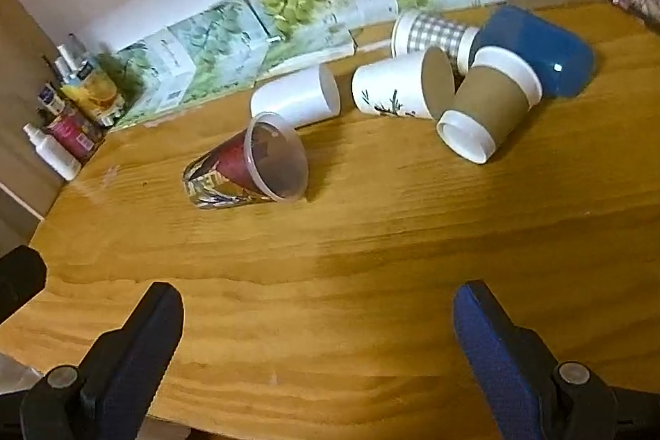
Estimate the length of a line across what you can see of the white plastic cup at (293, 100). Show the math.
Real span ≈ 5.8 cm
Endpoints: (286, 76), (302, 126)
Span in the image = √((302 - 286)² + (126 - 76)²) = 52 px
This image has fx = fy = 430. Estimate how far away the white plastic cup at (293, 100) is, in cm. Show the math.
Depth = focal length × real span / span in the image = 430 × 5.8 / 52 = 48.0 cm
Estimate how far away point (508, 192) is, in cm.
32.4
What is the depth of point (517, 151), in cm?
34.3
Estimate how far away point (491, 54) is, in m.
0.330
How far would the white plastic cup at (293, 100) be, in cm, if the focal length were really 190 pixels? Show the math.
Depth = focal length × real span / span in the image = 190 × 5.8 / 52 = 21.2 cm
